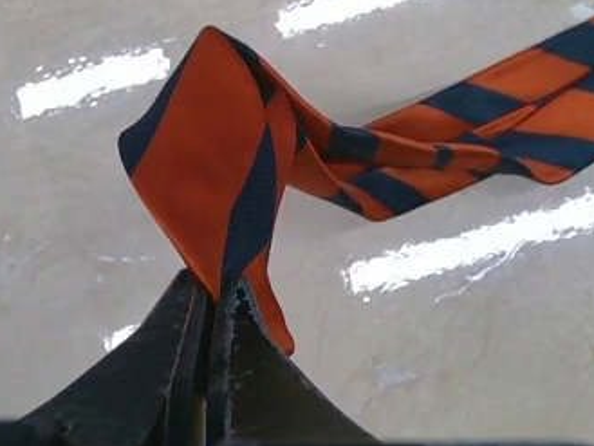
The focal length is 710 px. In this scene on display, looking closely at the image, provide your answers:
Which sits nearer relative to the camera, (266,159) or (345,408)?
(266,159)

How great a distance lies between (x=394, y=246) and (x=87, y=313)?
0.485 feet

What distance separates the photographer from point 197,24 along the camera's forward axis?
31.3 cm

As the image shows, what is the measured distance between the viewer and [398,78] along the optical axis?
1.045ft

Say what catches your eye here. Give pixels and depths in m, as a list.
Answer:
- fabric (206,139): 0.145 m

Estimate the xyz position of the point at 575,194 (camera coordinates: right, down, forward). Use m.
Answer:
(0.126, -0.014, 0.328)

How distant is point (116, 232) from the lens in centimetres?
32.7

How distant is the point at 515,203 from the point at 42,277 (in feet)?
0.73

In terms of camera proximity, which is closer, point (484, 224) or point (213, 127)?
point (213, 127)

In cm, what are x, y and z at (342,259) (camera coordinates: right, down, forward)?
(2.0, 1.6, 33.1)

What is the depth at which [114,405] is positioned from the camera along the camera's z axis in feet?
0.26

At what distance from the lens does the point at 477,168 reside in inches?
12.65

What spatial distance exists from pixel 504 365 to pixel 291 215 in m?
0.12

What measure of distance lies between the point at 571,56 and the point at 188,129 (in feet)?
0.76

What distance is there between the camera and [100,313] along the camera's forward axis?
1.091ft

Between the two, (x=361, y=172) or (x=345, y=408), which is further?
(x=345, y=408)

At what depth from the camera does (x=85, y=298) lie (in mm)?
331

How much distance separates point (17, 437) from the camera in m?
0.04
